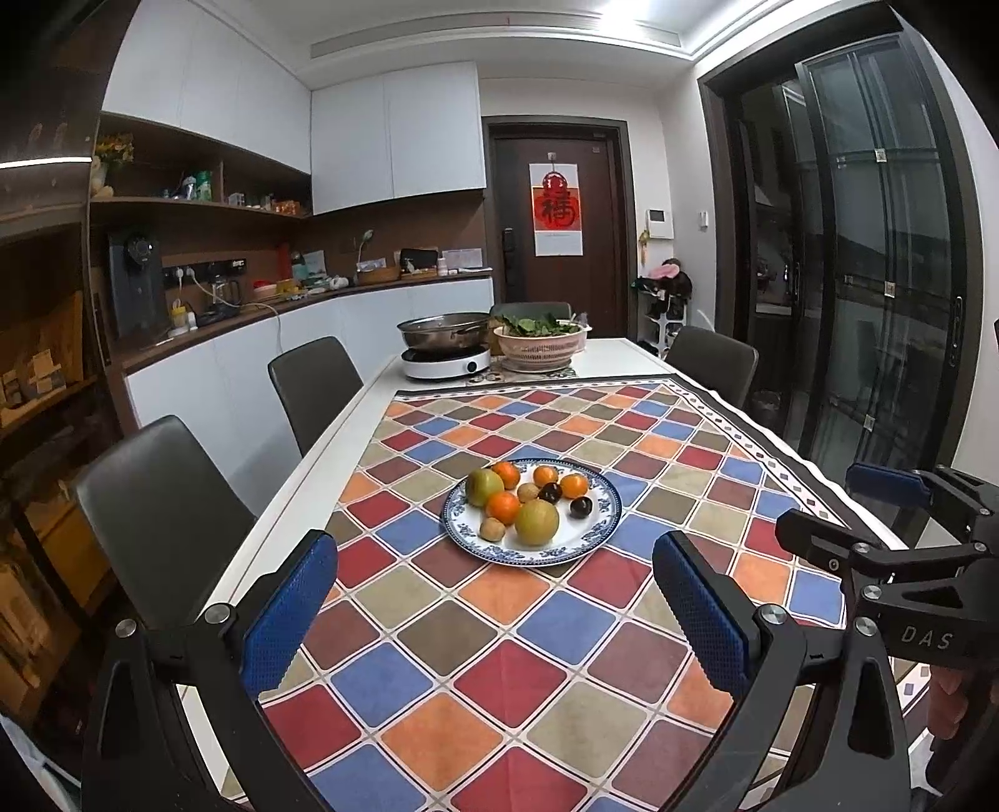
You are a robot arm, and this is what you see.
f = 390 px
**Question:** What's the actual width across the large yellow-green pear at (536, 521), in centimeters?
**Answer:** My estimate is 4.8 centimeters.

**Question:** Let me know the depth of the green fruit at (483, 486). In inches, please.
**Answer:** Maybe 18.2 inches.

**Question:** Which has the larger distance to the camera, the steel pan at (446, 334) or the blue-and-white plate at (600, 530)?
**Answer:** The steel pan is deeper.

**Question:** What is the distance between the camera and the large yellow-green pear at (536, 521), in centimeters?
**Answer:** Estimated at 39.2 centimeters.

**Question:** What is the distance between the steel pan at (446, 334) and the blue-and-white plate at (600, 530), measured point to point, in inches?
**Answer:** 26.6 inches or so.

